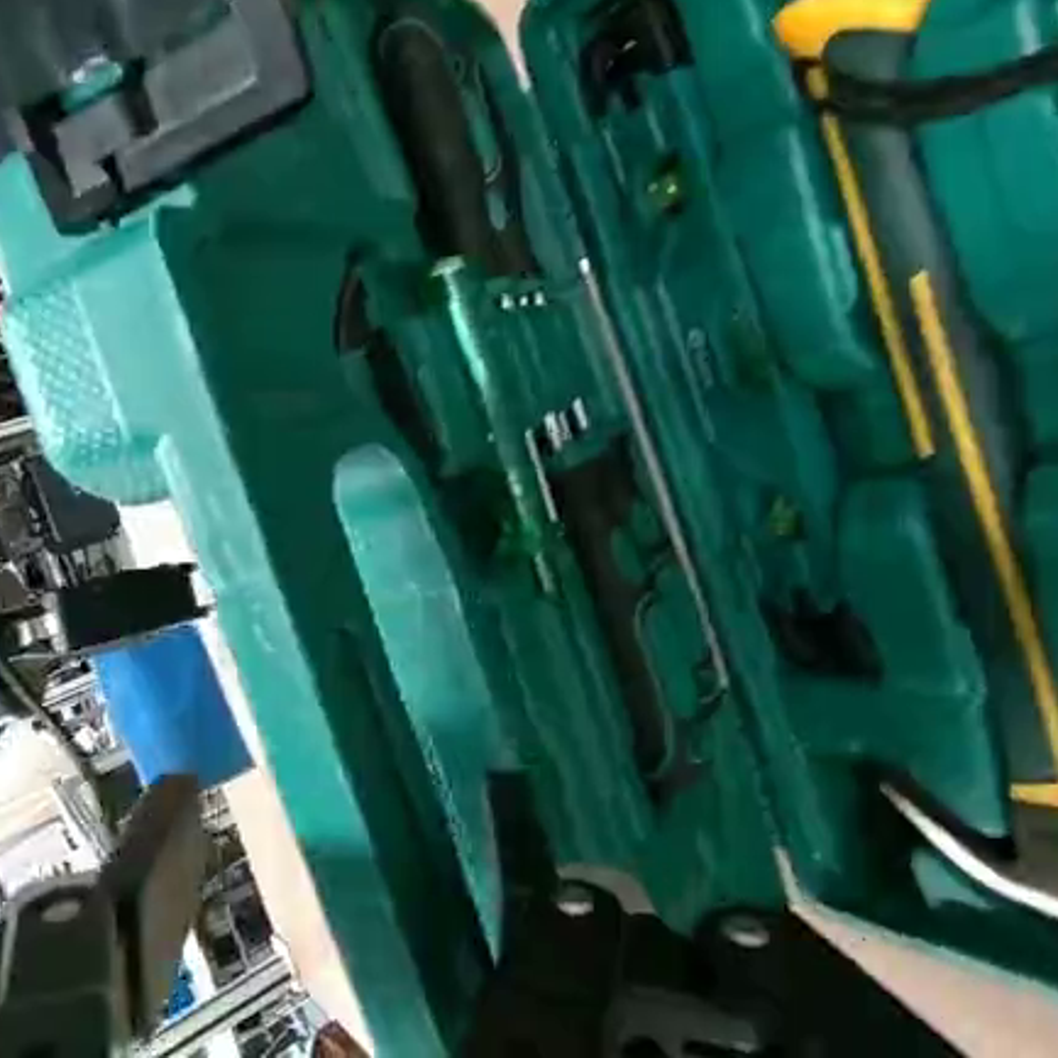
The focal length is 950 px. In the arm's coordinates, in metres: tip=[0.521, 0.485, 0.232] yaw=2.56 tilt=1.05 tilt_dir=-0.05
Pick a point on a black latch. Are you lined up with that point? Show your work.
Black latch: pixel (116, 23)
Where the gripper would land if lowered straight down: (453, 748)
Offset right in the picture ~ -0.040 m
Offset up in the picture ~ 0.114 m
Picture right, in the arm's axes = (cos(yaw), sin(yaw)) = (cos(2.56), sin(2.56)) = (-0.836, 0.549)
Picture up, in the arm's axes = (-sin(yaw), cos(yaw)) = (-0.549, -0.836)
Move = offset right * picture right + offset up * picture up = -0.040 * (-0.836, 0.549) + 0.114 * (-0.549, -0.836) = (-0.029, -0.117) m
New position = tip + move = (0.521, 0.485) + (-0.029, -0.117) = (0.492, 0.368) m
Distance to move = sqrt((-0.029)**2 + (-0.117)**2) = 0.121 m
Lined up (within 0.02 m)? 0.121 >= 0.02, so no
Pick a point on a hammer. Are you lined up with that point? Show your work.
Hammer: pixel (932, 375)
Where the gripper would land if lowered straight down: (453, 748)
Offset right in the picture ~ -0.023 m (measured in the arm's xy plane; from this camera angle, the point appears right of the landing spot)
Offset up in the picture ~ 0.013 m
Picture right, in the arm's axes = (cos(yaw), sin(yaw)) = (cos(2.56), sin(2.56)) = (-0.836, 0.549)
Picture up, in the arm's axes = (-sin(yaw), cos(yaw)) = (-0.549, -0.836)
Move = offset right * picture right + offset up * picture up = -0.023 * (-0.836, 0.549) + 0.013 * (-0.549, -0.836) = (0.012, -0.023) m
New position = tip + move = (0.521, 0.485) + (0.012, -0.023) = (0.533, 0.462) m
Distance to move = sqrt(0.012**2 + (-0.023)**2) = 0.026 m
Lined up (within 0.02 m)? 0.026 >= 0.02, so no
